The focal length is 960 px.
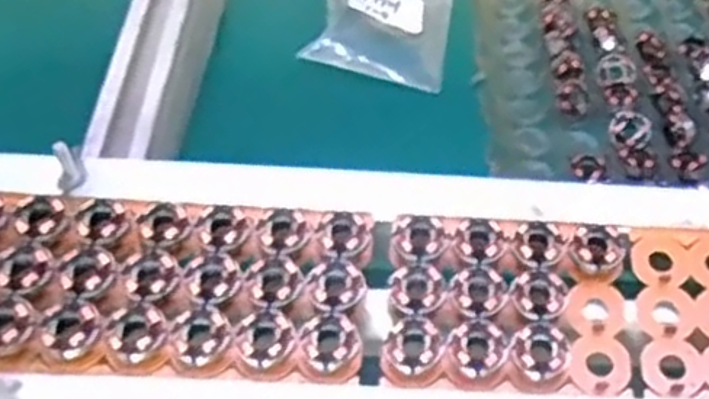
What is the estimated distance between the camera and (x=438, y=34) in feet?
2.064

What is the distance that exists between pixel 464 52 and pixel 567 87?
2.98 inches

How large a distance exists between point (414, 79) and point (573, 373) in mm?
264

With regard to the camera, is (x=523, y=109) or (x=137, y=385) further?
(x=523, y=109)

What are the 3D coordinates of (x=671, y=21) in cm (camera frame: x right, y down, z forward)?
(21.4, -12.1, 62.9)

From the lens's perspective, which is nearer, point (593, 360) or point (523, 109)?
point (593, 360)

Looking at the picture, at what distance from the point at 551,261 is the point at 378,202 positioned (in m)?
0.085

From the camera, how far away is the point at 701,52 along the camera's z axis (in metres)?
0.599

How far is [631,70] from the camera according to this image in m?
0.590

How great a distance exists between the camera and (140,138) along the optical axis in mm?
503

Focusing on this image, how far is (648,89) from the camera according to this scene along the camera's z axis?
57.7cm

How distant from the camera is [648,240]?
422 mm

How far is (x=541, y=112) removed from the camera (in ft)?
1.868

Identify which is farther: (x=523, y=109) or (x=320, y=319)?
(x=523, y=109)

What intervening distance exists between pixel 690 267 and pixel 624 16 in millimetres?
272

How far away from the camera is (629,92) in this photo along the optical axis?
1.887 feet

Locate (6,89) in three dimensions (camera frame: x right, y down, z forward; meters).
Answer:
(-0.215, -0.069, 0.631)

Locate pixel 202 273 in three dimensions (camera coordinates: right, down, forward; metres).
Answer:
(-0.061, 0.030, 0.408)

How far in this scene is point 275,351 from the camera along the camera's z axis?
38.7 cm

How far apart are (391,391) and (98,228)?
0.467 feet

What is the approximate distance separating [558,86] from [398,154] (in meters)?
0.109
